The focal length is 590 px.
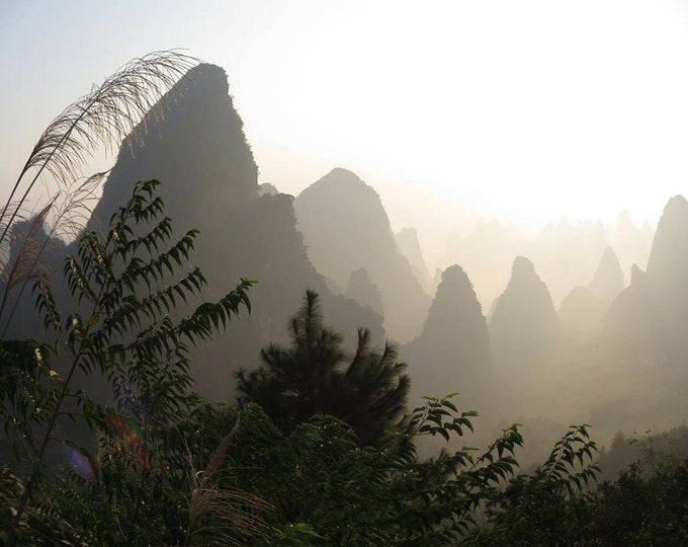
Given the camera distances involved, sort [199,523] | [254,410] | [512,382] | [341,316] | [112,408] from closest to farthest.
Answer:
1. [199,523]
2. [112,408]
3. [254,410]
4. [341,316]
5. [512,382]

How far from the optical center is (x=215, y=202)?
59.5 meters

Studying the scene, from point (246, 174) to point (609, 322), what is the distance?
4698cm

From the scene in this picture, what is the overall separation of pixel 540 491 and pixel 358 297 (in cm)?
6795

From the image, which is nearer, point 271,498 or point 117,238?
point 117,238

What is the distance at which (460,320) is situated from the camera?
62062mm

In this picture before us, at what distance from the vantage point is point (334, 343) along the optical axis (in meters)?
13.2

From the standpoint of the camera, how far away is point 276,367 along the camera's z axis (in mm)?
13523

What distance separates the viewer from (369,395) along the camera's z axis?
44.0ft

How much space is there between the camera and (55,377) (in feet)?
12.9

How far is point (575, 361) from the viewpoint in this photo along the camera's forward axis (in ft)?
232

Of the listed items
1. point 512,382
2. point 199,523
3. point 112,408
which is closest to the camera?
point 199,523

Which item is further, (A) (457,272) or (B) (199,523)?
(A) (457,272)

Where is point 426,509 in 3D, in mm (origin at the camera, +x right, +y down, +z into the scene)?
(574, 1637, 4109)

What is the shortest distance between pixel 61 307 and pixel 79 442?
14292 millimetres

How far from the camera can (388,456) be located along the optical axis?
13.5ft

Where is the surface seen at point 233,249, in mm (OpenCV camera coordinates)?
(-10892, -2337, 58062)

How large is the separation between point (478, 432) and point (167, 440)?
48561 mm

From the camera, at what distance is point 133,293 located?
419cm

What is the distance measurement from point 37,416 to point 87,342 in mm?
597

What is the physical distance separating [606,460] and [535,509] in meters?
30.0

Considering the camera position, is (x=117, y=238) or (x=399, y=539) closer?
(x=117, y=238)

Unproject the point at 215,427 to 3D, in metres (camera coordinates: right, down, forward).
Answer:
(-1.12, 1.34, 5.14)
